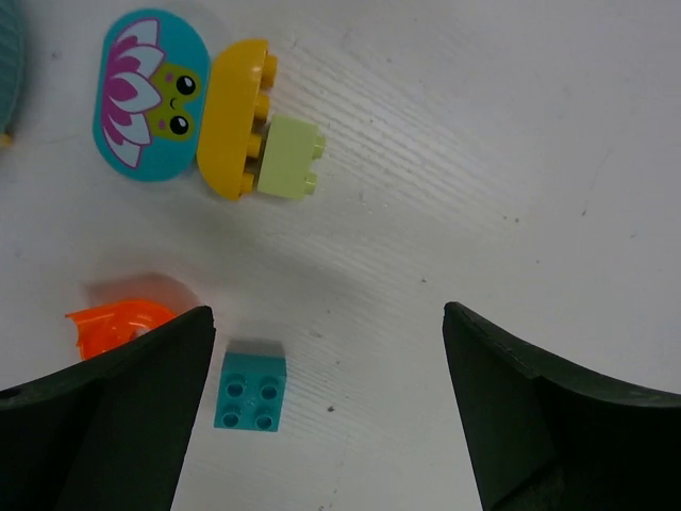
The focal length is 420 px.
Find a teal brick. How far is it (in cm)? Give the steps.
Pixel: (251, 378)
Edges: (246, 429), (256, 355)
Size in the image = √((256 − 246)² + (429 − 355)²) = 75 px
True size ≈ 3.5 cm
Depth = focal length × true size ÷ size in the image = 420 × 3.5 ÷ 75 = 19.6 cm
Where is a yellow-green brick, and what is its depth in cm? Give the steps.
Pixel: (294, 144)
Edges: (283, 197), (300, 120)
Size in the image = √((300 − 283)² + (197 − 120)²) = 79 px
True size ≈ 3.2 cm
Depth = focal length × true size ÷ size in the image = 420 × 3.2 ÷ 79 = 17.0 cm
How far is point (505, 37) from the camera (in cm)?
20.5
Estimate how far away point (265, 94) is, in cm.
19.2
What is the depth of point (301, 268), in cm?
21.3
